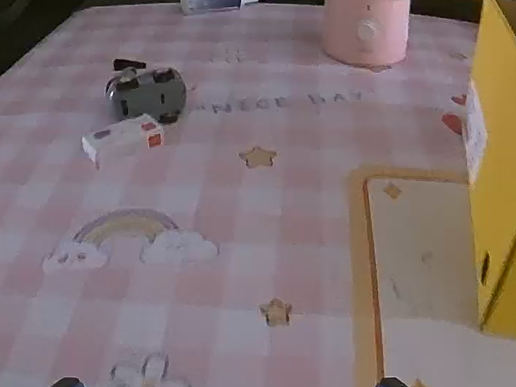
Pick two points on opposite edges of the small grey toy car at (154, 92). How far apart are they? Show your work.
Physical size ~ 6.3 cm
Edge pixels: (106, 89), (185, 94)
Size in the image = sqrt((185 - 106)**2 + (94 - 89)**2) = 79 px
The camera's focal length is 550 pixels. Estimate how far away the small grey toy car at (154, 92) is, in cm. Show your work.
Depth = focal length * physical size / size in the image = 550 * 6.3 / 79 = 43.9 cm
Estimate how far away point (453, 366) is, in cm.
24.8
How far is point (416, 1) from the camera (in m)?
0.64
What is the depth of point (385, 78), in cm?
47.5
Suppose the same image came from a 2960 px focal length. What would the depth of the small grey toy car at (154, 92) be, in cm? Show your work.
Depth = focal length * physical size / size in the image = 2960 * 6.3 / 79 = 236.1 cm
